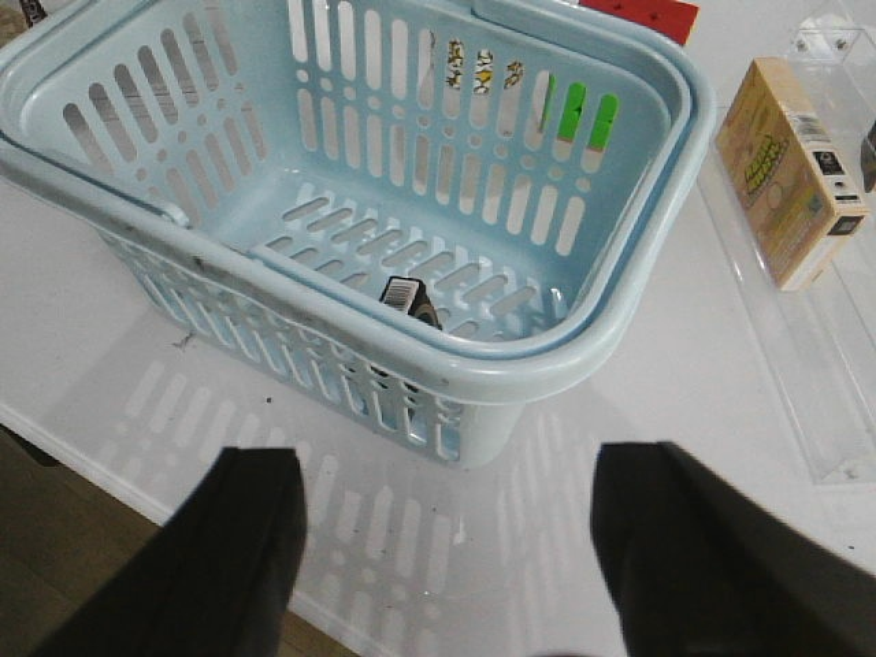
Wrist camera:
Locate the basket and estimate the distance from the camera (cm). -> (601, 315), 25.3 cm
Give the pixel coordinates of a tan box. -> (791, 171)
